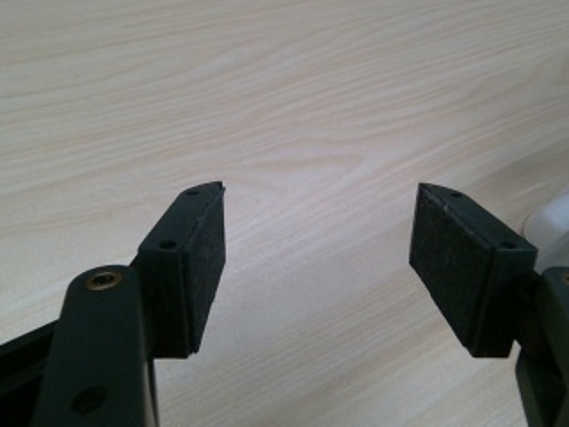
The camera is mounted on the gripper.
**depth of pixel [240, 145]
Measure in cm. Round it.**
24

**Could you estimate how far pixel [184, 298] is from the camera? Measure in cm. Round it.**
8

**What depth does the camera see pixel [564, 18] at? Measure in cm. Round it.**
37

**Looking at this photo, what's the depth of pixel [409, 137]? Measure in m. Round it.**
0.26

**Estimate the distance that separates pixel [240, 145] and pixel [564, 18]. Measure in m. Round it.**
0.37

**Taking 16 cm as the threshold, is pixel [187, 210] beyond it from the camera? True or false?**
false

